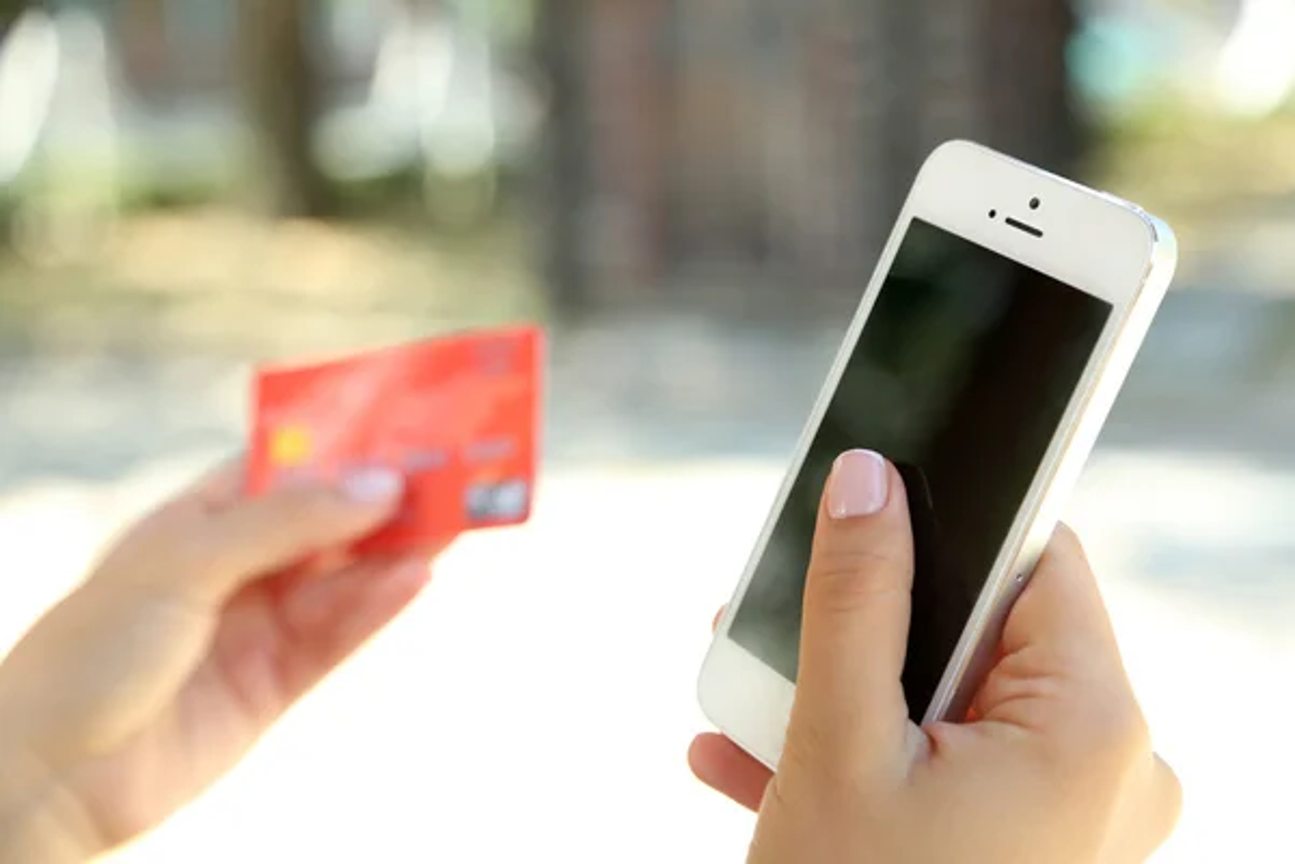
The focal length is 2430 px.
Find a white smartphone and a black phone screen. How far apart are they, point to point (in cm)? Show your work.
White smartphone: pixel (955, 422), depth ≈ 45.7 cm
Black phone screen: pixel (942, 433), depth ≈ 45.9 cm
Difference in the image plane ≈ 0.3 cm
Depth difference = 45.9 − 45.7 = 0.2 cm
Total distance = √(difference in the image plane² + depth difference²) = √(0.3² + 0.2²) = 0.4 cm
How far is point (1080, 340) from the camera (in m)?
0.44
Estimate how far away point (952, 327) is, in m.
0.47
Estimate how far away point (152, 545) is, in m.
0.51
